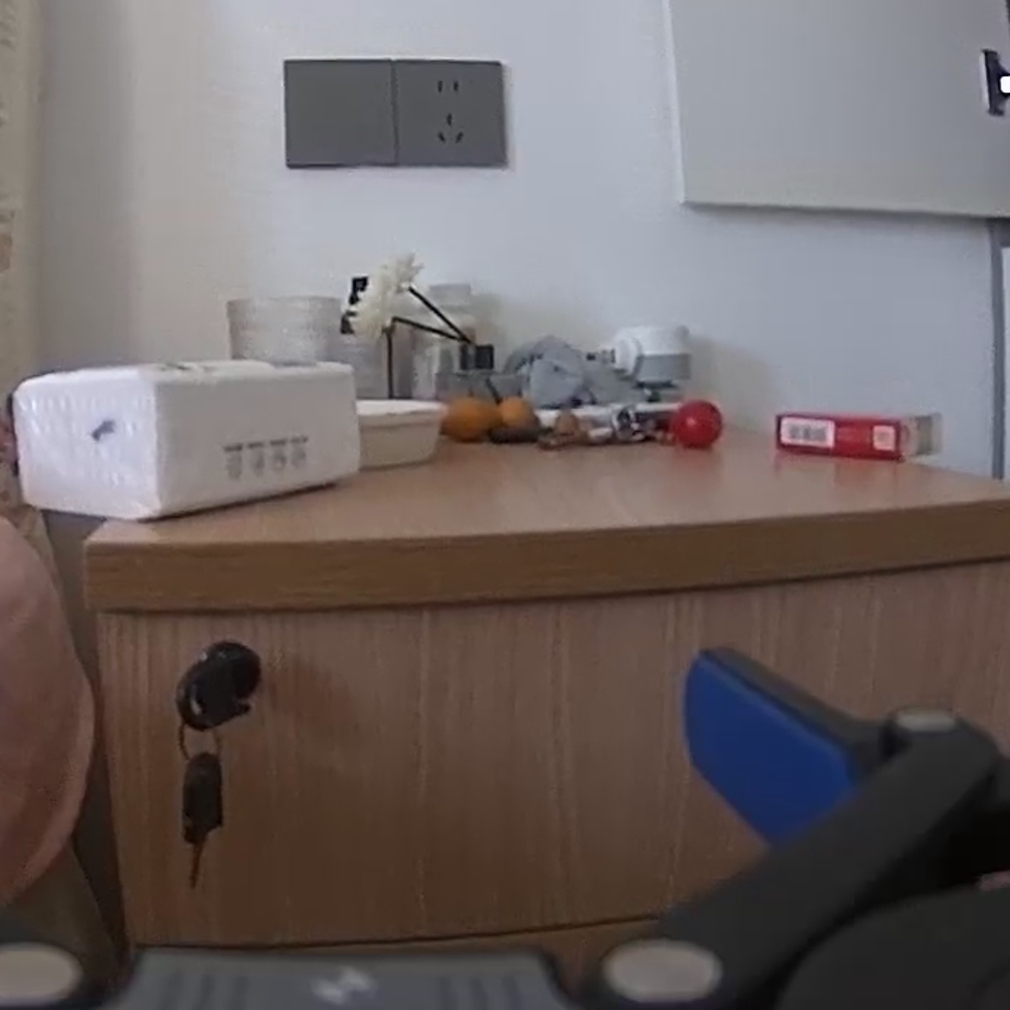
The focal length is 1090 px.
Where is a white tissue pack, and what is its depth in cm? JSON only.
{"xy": [119, 440], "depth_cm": 42.7}
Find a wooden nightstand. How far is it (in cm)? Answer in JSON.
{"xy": [453, 759], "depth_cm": 39.8}
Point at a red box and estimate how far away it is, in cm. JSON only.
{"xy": [821, 434], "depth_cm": 57.1}
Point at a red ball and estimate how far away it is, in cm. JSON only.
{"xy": [699, 421], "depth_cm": 63.4}
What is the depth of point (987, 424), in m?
0.890
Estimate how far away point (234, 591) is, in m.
0.383
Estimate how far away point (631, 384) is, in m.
0.800
